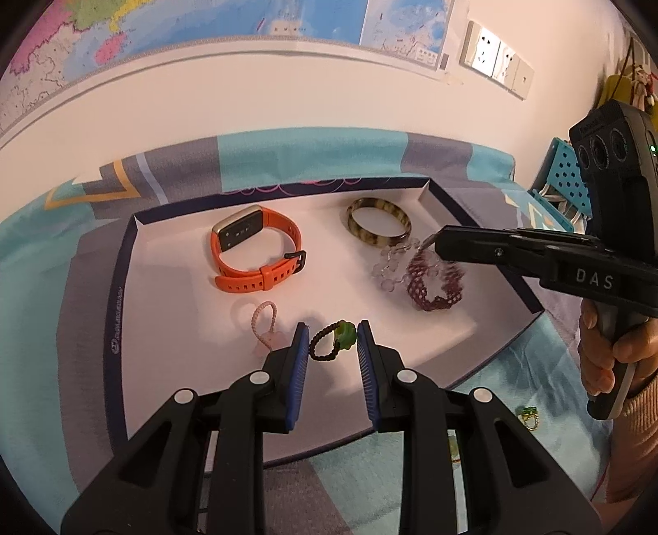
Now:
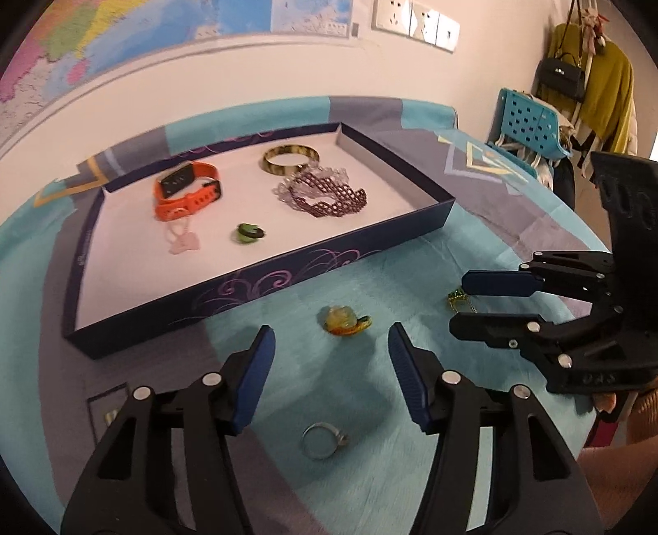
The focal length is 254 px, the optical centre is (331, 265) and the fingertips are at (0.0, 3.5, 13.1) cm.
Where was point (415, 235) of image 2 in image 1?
[504, 346]
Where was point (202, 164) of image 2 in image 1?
[276, 214]
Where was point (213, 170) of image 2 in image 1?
[294, 229]
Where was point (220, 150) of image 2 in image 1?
[296, 193]
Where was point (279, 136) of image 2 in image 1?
[365, 185]
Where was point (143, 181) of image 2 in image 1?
[191, 215]
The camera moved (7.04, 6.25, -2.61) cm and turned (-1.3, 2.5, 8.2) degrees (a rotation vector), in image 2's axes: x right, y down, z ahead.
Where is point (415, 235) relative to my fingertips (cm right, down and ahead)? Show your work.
Same point in image 1: (504, 346)
Lens distortion: too large to triangulate
Estimated depth ≈ 19.1 cm
Right of the camera ≈ 6.6 cm
Down from the camera ≈ -2.3 cm
Offset = (right, down, depth) - fingertips = (6.6, -2.3, 19.1) - (0.0, 3.5, 13.1) = (6.6, -5.8, 6.0) cm
Would closing now pinch that exact spot? no
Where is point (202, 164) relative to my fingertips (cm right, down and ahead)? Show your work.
Same point in image 1: (276, 214)
Lens distortion: too large to triangulate
Estimated depth ≈ 21.1 cm
Right of the camera ≈ -12.6 cm
Down from the camera ≈ -9.9 cm
Offset = (right, down, depth) - fingertips = (-12.6, -9.9, 21.1) - (0.0, 3.5, 13.1) = (-12.6, -13.4, 8.0) cm
Would closing now pinch that exact spot? no
